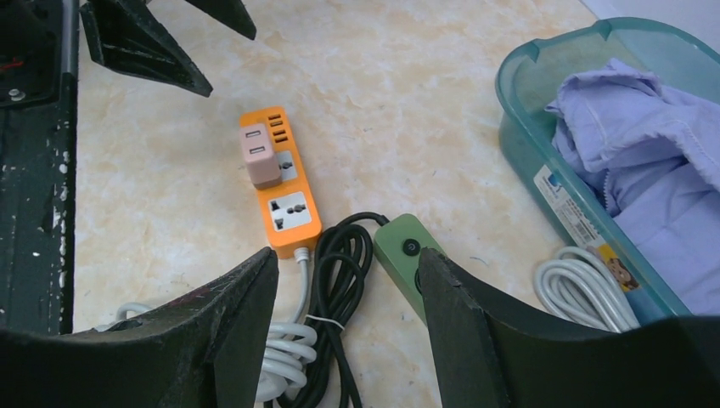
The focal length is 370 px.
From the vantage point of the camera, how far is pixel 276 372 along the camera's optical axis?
242mm

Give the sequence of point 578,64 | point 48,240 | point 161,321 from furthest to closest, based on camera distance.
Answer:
point 578,64 > point 48,240 > point 161,321

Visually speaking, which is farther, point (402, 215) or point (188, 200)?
point (188, 200)

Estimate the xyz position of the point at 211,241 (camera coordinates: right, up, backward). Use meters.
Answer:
(-0.142, -0.034, -0.349)

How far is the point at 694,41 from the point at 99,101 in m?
0.66

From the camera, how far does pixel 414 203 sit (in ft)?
1.24

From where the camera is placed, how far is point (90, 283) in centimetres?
32.7

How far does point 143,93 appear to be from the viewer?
0.43 m

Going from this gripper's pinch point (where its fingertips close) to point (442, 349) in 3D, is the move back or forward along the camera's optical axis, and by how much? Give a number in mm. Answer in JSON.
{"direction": "back", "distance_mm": 36}

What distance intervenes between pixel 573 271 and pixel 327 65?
0.36 meters

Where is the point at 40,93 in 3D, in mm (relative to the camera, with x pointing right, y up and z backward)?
(-366, 130, -415)

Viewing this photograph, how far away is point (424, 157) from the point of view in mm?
404

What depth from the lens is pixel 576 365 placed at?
1.89 inches

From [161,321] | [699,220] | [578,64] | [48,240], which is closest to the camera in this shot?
[161,321]

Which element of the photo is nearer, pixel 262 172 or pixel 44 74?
pixel 262 172

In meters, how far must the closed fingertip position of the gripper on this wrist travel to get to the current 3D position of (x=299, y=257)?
0.19

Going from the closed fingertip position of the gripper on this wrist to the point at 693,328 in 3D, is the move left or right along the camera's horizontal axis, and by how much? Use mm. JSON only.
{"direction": "right", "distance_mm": 36}

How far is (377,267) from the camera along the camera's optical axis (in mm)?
343

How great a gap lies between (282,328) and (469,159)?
0.27m

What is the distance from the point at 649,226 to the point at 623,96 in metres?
0.13

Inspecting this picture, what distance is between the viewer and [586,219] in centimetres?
30.9

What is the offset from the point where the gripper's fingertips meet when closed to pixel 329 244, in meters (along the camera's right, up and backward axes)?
(-0.023, -0.012, -0.172)

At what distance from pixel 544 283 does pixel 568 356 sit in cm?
31.9

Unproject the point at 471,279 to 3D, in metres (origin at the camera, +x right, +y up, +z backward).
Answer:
(0.033, -0.022, -0.109)

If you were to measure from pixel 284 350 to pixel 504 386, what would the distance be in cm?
21.0

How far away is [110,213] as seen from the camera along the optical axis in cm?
35.9

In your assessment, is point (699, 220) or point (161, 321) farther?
point (699, 220)
